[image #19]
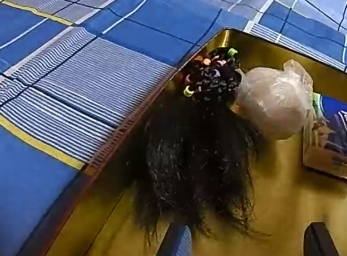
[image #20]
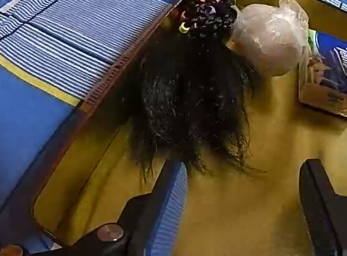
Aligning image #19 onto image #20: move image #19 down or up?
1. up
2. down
1. up
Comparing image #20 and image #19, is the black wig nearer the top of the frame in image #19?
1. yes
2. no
2. no
